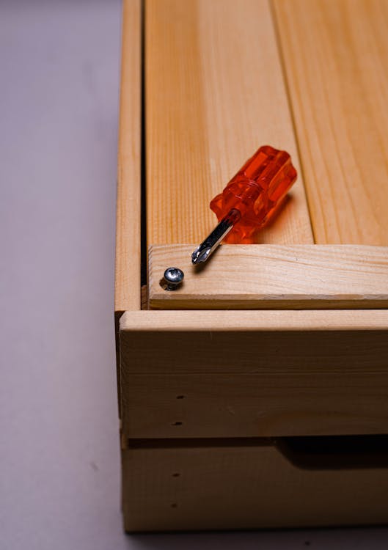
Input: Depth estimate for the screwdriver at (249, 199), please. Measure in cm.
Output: 58.4 cm.
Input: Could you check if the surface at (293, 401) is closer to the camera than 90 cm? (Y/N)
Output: Y.
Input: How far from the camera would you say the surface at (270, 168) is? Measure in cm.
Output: 60.4 cm.
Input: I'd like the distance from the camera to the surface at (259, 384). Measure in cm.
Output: 57.2 cm.
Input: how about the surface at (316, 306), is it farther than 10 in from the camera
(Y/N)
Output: Y.
